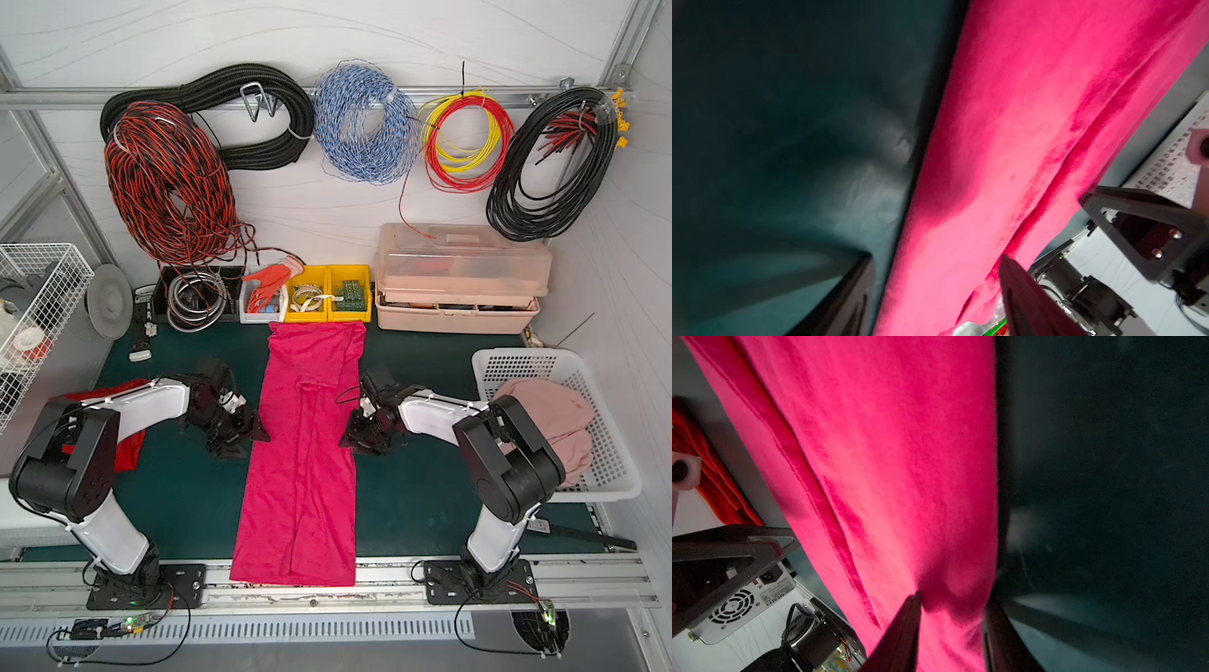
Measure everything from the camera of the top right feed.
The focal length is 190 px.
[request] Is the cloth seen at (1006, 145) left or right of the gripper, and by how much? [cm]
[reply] Right by 3.4 cm.
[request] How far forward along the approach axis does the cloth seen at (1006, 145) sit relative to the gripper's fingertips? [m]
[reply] 0.026 m.
